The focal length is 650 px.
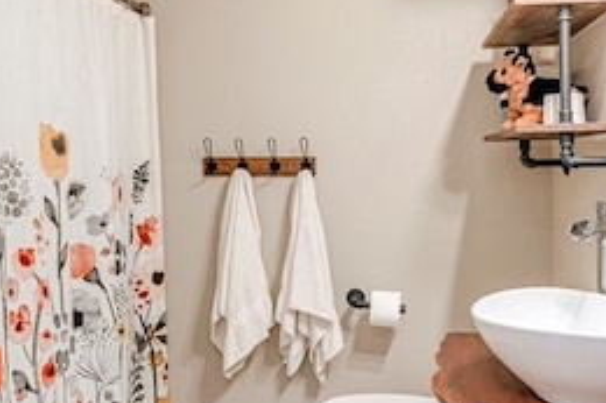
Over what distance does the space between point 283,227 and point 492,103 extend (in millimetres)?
900

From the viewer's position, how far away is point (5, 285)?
152 centimetres

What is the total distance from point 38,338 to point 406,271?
134cm

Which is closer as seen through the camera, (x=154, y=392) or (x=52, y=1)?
(x=52, y=1)

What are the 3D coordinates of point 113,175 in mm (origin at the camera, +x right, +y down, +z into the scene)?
(-638, -87, 2126)

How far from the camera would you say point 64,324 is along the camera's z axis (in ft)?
5.94

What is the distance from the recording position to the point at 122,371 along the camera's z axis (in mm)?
2204

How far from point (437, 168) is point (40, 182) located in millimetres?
1405

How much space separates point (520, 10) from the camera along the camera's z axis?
1.87m

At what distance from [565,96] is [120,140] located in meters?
1.41

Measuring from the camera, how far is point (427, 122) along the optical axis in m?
2.43

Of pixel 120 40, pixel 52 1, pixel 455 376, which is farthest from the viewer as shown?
pixel 120 40

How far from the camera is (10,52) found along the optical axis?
1.56 m

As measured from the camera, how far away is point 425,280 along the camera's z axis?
246 cm

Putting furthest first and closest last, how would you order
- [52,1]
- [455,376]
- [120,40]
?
[120,40] → [52,1] → [455,376]

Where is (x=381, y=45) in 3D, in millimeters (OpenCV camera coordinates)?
(283, -587, 2451)

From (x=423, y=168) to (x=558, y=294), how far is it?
943mm

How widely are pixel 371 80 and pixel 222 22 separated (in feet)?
2.06

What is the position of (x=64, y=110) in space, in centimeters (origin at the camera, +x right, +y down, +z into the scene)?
(-69, -26, 181)

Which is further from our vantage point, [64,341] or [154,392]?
[154,392]

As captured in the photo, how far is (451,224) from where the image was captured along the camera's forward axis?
2441mm

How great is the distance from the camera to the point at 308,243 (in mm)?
2426
